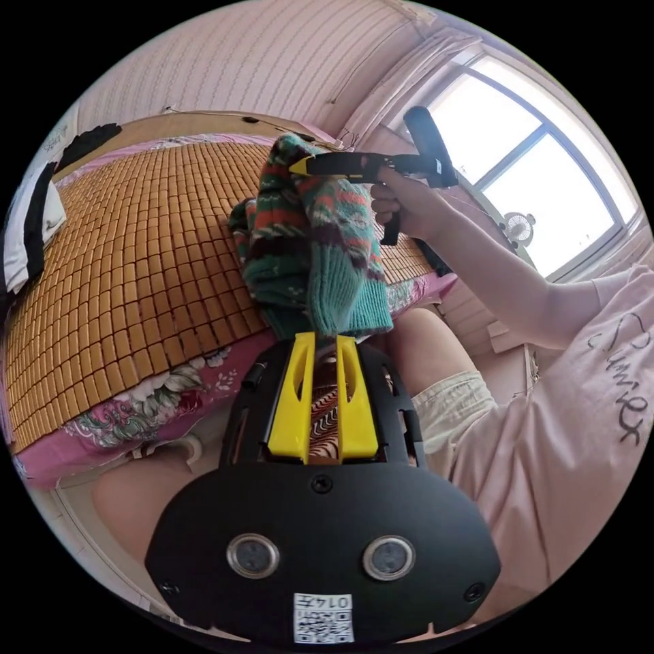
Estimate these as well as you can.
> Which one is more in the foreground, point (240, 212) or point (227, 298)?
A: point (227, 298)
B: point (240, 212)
A: point (227, 298)
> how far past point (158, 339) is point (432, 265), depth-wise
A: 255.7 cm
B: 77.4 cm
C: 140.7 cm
B: 77.4 cm
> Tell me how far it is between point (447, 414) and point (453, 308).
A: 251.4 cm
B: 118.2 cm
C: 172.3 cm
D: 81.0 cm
A: 251.4 cm
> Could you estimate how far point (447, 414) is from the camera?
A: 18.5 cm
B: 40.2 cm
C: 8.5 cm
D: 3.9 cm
B: 40.2 cm
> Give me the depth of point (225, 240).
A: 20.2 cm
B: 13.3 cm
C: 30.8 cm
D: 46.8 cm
D: 46.8 cm
